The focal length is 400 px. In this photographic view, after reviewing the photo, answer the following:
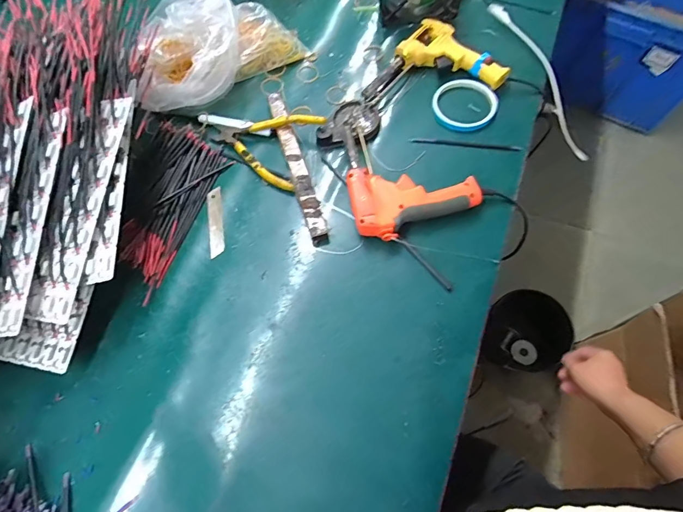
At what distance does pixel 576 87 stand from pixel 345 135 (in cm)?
127.5

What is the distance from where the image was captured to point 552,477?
0.99 m

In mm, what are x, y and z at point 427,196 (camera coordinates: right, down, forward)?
(99, -68, 460)

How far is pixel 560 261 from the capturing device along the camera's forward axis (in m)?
1.29

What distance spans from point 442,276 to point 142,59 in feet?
1.48

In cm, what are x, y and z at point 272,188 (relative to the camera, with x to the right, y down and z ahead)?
(-8.8, -8.6, 51.0)

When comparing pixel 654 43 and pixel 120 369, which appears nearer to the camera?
pixel 120 369

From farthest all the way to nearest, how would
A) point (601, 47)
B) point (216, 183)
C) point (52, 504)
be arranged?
point (601, 47) → point (216, 183) → point (52, 504)

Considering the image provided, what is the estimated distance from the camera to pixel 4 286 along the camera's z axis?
0.39 m

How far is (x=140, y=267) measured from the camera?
470 mm

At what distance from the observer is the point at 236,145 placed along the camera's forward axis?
1.740 feet

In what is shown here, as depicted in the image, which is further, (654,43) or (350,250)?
(654,43)

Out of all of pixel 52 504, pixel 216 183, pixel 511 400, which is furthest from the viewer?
pixel 511 400

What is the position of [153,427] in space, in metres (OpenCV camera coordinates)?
(-0.193, 0.176, 0.408)

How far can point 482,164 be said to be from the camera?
508 millimetres

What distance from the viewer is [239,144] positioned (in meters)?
0.53

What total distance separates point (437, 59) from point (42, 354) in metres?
0.61

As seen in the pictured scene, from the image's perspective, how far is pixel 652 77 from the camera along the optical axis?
1.21 meters

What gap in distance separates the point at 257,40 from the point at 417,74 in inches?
9.02

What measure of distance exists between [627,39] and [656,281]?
0.75 metres

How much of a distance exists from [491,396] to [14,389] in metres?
1.03

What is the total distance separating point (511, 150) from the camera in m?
0.51

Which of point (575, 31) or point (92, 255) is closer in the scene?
point (92, 255)
